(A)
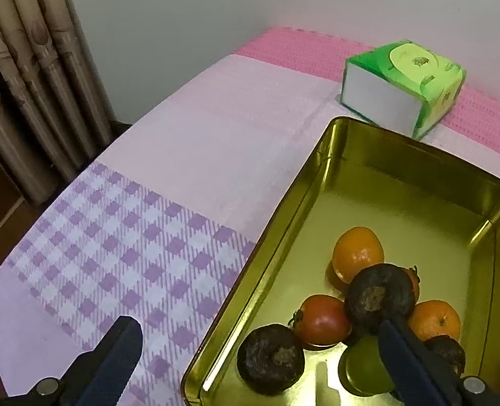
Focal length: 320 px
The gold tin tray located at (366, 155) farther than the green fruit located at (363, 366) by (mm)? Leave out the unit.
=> 114
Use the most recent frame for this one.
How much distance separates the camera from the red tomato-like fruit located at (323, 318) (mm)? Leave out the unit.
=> 170
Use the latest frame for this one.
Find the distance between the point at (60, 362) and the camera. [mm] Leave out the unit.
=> 180
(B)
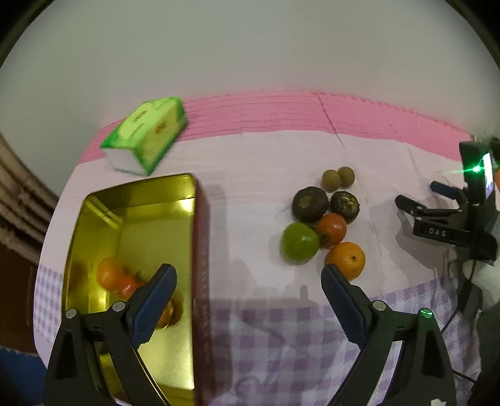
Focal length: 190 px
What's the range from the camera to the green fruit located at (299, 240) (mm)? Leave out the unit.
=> 164
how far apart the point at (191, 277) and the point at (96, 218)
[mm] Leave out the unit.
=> 198
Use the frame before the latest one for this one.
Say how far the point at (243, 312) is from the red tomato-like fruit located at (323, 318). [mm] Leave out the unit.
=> 54
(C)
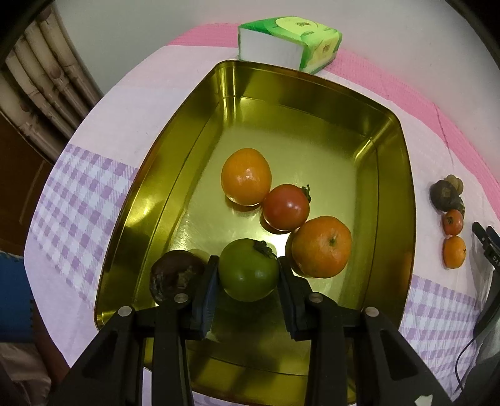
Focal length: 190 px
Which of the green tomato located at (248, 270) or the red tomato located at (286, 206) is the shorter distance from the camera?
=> green tomato
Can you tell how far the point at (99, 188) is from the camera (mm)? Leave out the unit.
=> 149
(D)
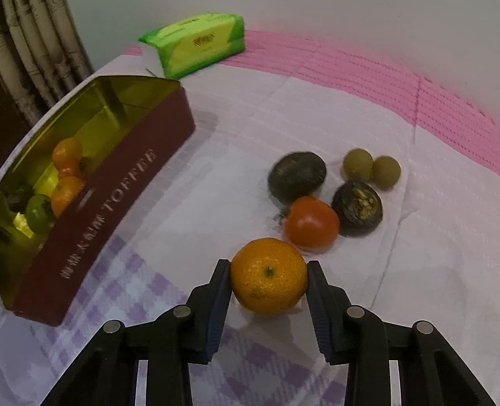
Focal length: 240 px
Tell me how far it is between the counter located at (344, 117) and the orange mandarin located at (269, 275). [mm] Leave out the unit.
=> 182
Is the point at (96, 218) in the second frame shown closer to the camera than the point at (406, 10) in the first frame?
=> yes
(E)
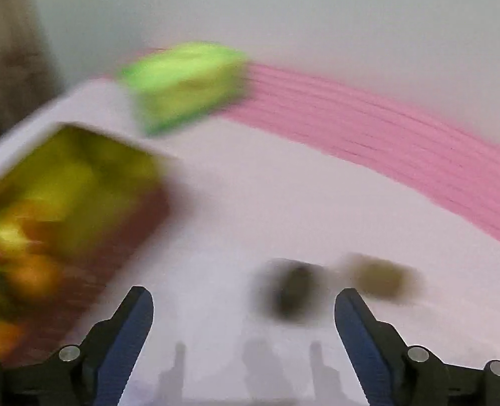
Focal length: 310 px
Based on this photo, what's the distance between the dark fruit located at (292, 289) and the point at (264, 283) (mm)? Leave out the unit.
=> 36
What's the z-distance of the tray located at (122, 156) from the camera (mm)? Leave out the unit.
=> 260
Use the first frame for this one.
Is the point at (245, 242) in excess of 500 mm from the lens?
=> no
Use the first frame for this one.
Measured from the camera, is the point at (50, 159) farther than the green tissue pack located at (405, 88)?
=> yes
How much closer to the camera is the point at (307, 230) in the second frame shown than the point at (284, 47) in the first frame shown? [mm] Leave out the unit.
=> 277
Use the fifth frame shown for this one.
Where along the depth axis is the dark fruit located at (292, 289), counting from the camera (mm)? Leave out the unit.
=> 171
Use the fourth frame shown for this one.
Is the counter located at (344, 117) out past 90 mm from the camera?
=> yes
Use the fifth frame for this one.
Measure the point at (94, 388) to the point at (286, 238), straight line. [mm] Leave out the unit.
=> 182
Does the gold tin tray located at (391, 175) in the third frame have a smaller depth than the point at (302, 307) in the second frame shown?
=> yes
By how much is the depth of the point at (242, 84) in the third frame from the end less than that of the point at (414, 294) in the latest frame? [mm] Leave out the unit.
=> 27
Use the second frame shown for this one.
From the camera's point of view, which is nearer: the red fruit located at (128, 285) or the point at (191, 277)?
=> point at (191, 277)
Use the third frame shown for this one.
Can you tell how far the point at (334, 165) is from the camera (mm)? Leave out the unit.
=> 159
